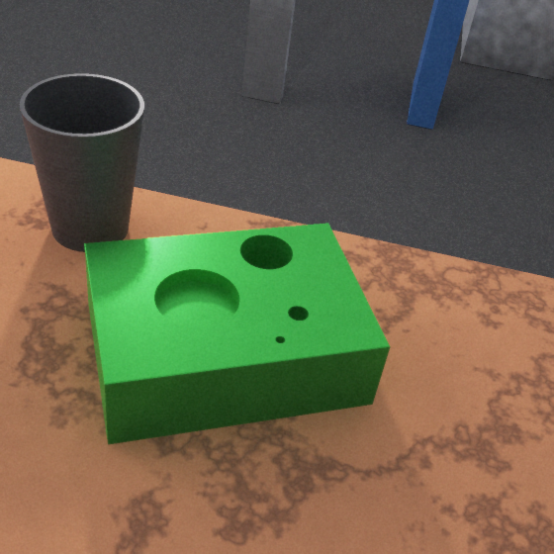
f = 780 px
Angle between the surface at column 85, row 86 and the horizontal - 83 degrees
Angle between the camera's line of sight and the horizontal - 42 degrees
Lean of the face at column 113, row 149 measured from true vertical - 7 degrees
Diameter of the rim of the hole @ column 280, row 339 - 0.2 inches
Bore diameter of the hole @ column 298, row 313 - 0.5 inches
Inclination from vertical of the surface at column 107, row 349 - 90 degrees
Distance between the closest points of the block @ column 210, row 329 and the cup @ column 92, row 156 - 1.9 inches
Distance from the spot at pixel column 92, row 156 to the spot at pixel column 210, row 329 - 5.7 inches
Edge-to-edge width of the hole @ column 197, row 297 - 2.0 inches
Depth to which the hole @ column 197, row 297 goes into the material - 0.4 inches
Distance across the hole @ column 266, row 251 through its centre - 1.4 inches
